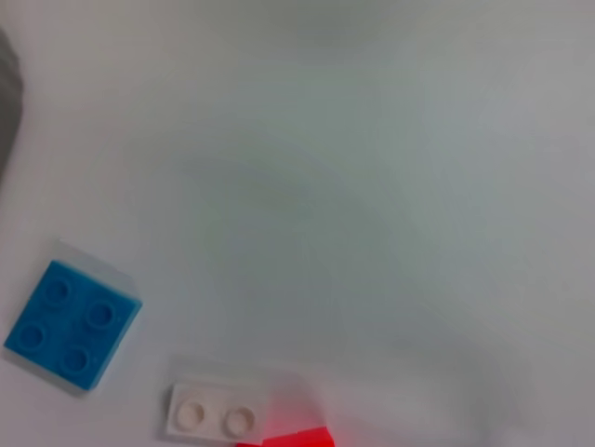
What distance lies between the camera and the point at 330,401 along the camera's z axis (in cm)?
19.4

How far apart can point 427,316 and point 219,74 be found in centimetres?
11.3

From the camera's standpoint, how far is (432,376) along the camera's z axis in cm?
19.7

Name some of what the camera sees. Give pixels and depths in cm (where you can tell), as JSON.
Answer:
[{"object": "red block", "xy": [295, 438]}, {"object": "whitish block", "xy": [218, 413], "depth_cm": 18.2}, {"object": "blue block", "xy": [72, 324], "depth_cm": 18.2}]

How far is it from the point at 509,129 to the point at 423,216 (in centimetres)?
4.6

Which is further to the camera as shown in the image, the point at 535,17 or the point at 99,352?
the point at 535,17

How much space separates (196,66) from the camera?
205 mm

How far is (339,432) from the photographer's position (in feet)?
0.632

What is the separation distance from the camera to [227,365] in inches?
7.60

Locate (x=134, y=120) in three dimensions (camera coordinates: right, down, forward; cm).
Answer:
(-5.5, -3.8, 20.1)

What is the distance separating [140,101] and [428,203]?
0.109m

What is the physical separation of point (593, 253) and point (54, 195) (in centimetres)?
19.1

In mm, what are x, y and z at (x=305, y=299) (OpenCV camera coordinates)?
(5, 25, 197)

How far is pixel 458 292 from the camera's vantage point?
0.201 meters

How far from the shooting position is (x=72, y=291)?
0.600 ft

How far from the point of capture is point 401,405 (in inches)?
7.67
